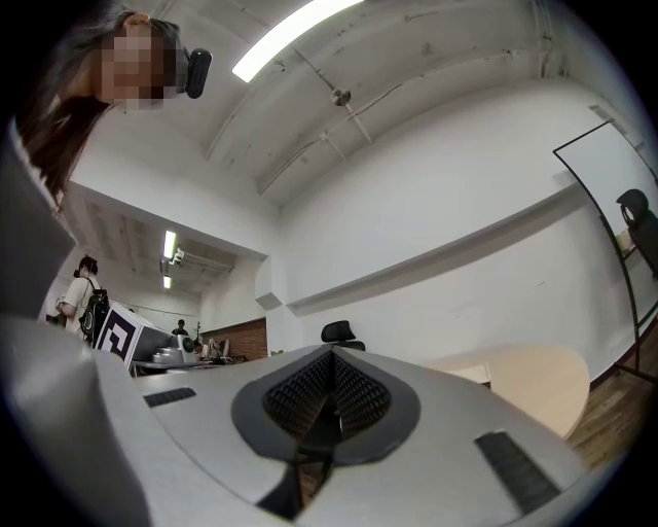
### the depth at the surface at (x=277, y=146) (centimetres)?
Close to 177 centimetres.

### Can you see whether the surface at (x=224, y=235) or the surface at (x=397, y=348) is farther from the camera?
The surface at (x=224, y=235) is further.

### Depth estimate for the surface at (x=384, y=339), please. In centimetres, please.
Its depth is about 117 centimetres.

